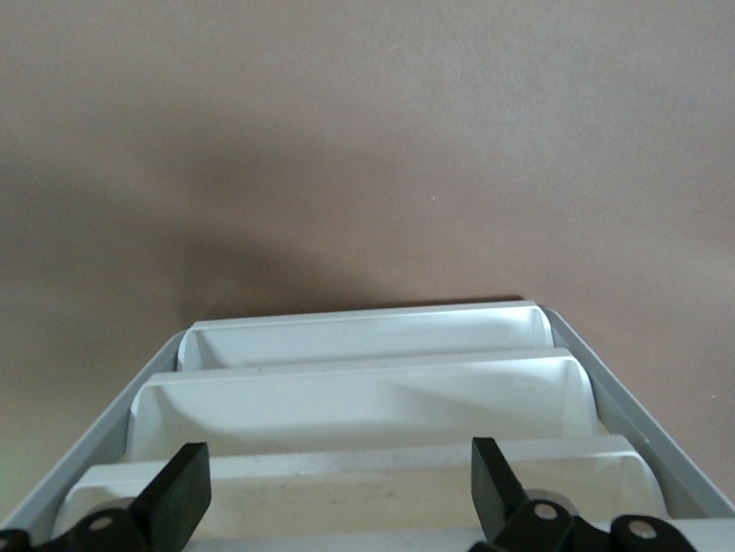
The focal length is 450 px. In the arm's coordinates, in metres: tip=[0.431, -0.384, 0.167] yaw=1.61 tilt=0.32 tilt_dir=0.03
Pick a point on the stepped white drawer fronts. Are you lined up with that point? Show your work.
Stepped white drawer fronts: at (346, 484)
Spot straight below the gripper: (356, 273)
Gap right in the image ~ -0.001 m
Gap up in the image ~ -0.038 m
Image right, in the arm's axes = (cos(yaw), sin(yaw)) = (cos(1.61), sin(1.61)) = (-0.039, 0.999)
Image up, in the arm's axes = (-sin(yaw), cos(yaw)) = (-0.999, -0.039)
Move = gap right * image right + gap up * image up = -0.001 * (-0.039, 0.999) + (-0.038) * (-0.999, -0.039) = (0.038, 0.000) m
Target = tip + move = (0.431, -0.384) + (0.038, 0.000) = (0.469, -0.384) m
Length of the move = sqrt(0.038**2 + 0.000**2) = 0.038 m
Lined up (within 0.02 m)? 0.038 >= 0.02, so no
